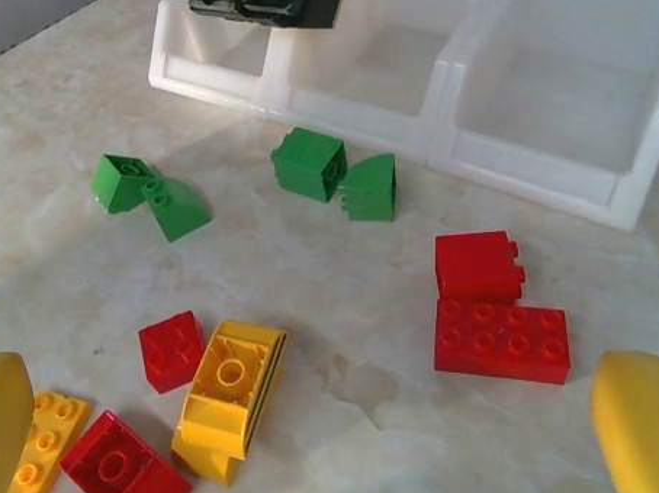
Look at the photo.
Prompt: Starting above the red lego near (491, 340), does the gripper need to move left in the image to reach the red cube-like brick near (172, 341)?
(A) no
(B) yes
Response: B

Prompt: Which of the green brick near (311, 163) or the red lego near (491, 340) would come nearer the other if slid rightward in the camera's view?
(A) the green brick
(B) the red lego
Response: A

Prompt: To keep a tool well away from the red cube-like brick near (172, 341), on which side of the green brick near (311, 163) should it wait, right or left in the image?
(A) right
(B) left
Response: A

